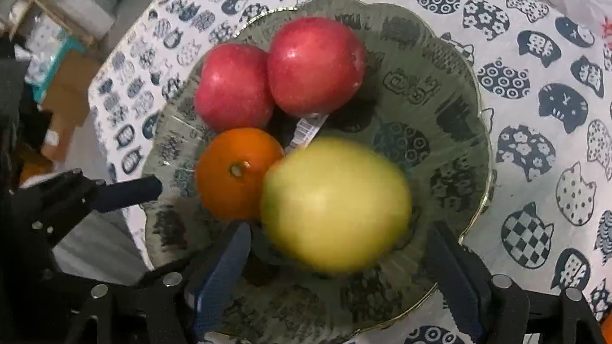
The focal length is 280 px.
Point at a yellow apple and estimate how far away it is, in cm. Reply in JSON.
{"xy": [337, 204], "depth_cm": 11.9}
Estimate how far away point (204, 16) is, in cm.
31.3
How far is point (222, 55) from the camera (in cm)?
17.7
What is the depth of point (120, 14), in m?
1.381
